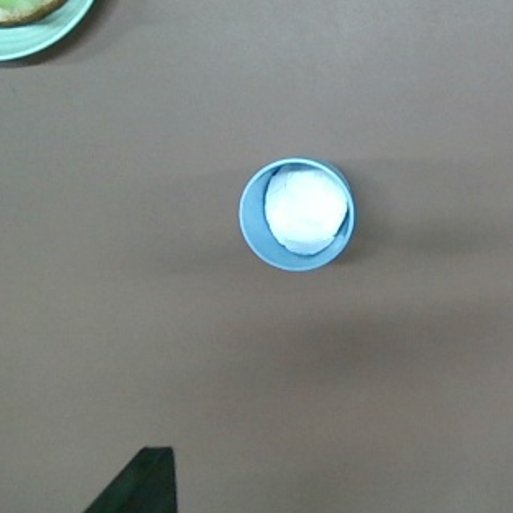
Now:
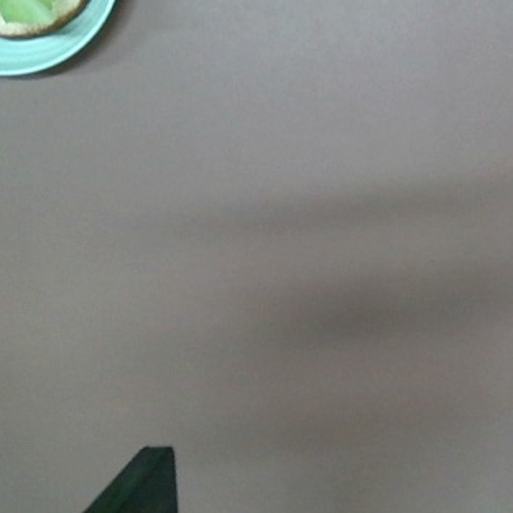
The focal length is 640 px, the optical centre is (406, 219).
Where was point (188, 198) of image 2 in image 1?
[162, 193]
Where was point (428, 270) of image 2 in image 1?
[401, 277]
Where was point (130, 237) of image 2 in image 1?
[101, 231]
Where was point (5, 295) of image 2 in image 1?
out of view
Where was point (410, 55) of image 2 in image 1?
[390, 59]
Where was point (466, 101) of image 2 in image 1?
[444, 107]
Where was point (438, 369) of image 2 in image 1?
[408, 379]
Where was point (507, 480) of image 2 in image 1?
[476, 500]
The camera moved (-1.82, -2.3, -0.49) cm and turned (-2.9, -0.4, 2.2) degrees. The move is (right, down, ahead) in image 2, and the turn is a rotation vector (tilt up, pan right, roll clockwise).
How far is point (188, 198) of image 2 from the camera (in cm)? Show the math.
Match in image 1: (162, 193)
Lens distortion: small
With the camera's turn undone = (162, 193) rotated by (2.9, 0.4, -2.2) degrees = (165, 170)
Disparity in y = 170 - 198 = -28 px
Pixels from centre = 170 - 219 = -49 px
Depth = (focal length × move down - pixels from centre × move ahead) / disparity = (640 × (-2.3) - (-49) × (-0.49)) / (-28) = (-1472 - 24.01) / (-28) = -1496.01 / (-28) = 53.4 cm
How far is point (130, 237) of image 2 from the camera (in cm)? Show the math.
Match in image 1: (101, 231)
Lens distortion: small
With the camera's turn undone = (101, 231) rotated by (2.9, 0.4, -2.2) degrees = (107, 210)
Disparity in y = 210 - 237 = -27 px
Pixels from centre = 210 - 219 = -9 px
Depth = (focal length × move down - pixels from centre × move ahead) / disparity = (640 × (-2.3) - (-9) × (-0.49)) / (-27) = (-1472 - 4.41) / (-27) = -1476.41 / (-27) = 54.7 cm
